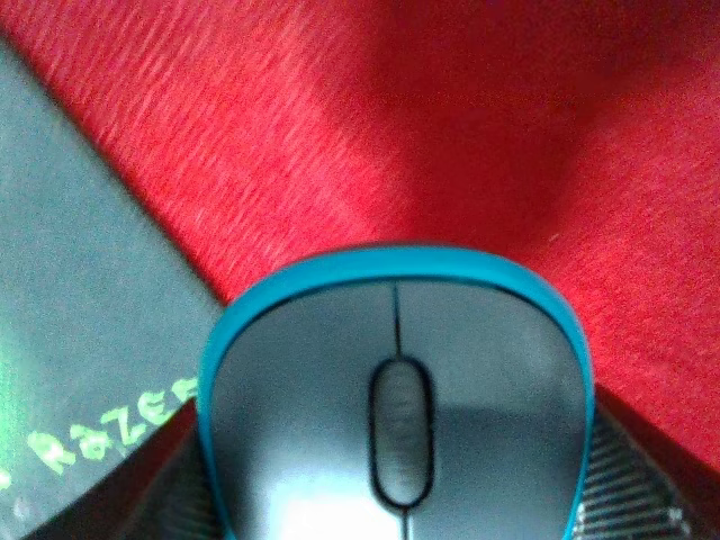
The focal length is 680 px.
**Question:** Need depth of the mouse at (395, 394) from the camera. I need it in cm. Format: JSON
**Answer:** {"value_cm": 9.1}

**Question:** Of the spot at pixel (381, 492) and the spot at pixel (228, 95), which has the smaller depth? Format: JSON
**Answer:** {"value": "spot at pixel (381, 492)"}

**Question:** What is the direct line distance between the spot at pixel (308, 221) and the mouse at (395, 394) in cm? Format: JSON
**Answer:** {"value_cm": 10.3}

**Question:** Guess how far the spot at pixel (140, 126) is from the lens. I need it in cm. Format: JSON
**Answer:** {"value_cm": 17.3}

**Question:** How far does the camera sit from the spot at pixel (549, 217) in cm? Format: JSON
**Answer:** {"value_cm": 18.6}

